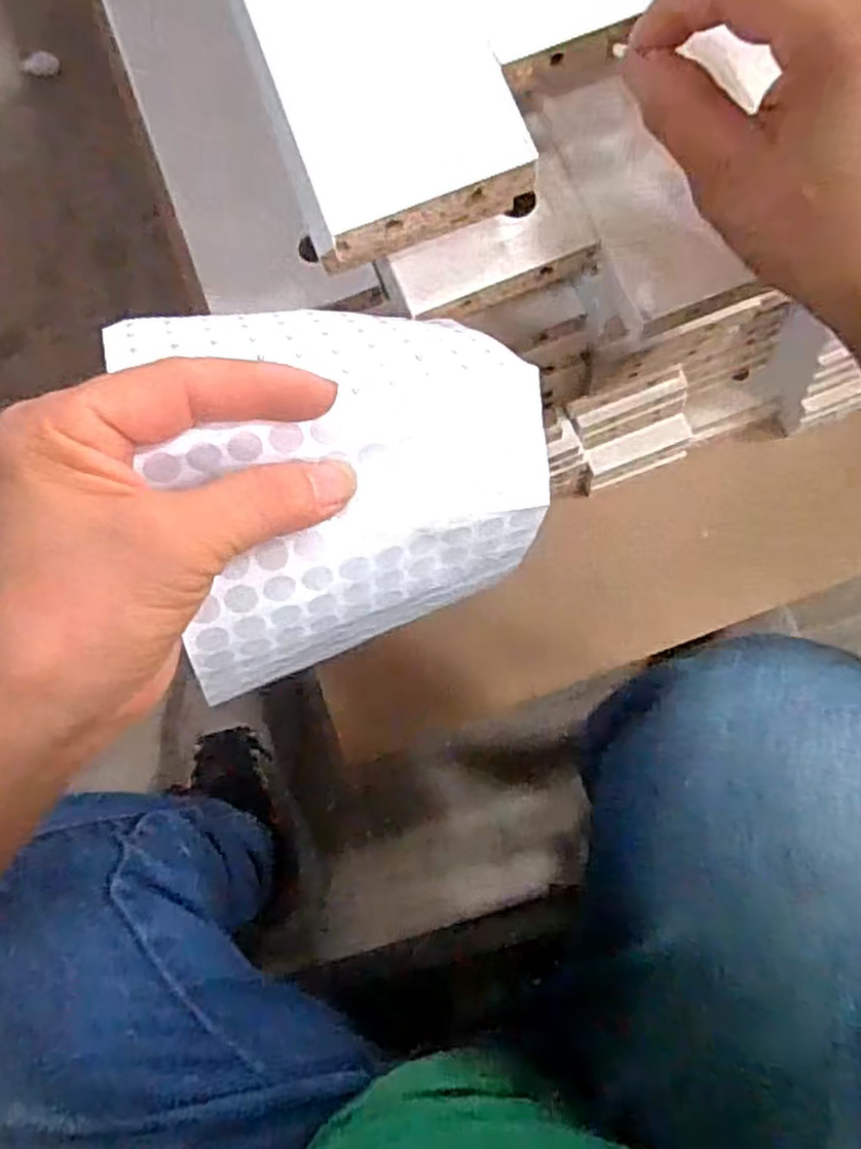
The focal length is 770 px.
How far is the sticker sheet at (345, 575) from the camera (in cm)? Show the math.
Endpoints: (134, 468), (548, 468)
Actual size ≈ 13.6 cm
Size in the image = 548 − 134 = 414 px
Distance from the camera = focal length × actual size / size in the image = 770 × 13.6 / 414 = 25.3 cm
